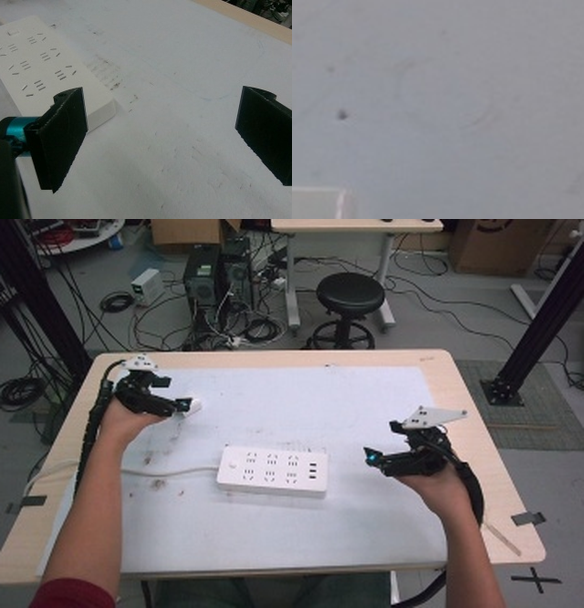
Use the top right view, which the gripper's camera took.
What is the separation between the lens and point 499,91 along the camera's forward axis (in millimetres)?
252

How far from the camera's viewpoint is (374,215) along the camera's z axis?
0.193m

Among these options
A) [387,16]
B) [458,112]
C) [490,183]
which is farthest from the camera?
[387,16]

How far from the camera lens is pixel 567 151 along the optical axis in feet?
0.760

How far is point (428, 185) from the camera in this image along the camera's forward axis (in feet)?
0.679

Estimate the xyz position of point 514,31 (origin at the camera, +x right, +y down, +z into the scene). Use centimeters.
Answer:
(4.2, -4.4, 28.7)

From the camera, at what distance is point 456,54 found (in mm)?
267

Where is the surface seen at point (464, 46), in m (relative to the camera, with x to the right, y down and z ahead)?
(0.014, -0.035, 0.272)

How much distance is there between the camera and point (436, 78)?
0.829 feet

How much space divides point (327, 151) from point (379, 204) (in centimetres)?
3.7

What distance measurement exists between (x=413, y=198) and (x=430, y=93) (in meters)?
0.064

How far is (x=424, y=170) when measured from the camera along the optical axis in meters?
0.212

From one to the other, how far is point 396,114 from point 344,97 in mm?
28

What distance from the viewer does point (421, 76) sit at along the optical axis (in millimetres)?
252

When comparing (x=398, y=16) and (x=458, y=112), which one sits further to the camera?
(x=398, y=16)

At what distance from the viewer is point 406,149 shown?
219 millimetres

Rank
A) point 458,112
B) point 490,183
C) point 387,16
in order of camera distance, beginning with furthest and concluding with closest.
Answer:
point 387,16
point 458,112
point 490,183

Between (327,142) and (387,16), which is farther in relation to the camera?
(387,16)

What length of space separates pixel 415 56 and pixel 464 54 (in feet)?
0.090

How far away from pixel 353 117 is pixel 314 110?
0.77 inches

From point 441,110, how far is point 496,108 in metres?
0.028

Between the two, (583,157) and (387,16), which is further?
(387,16)

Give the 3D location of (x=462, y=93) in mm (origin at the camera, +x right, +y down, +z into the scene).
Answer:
(12, -8, 247)
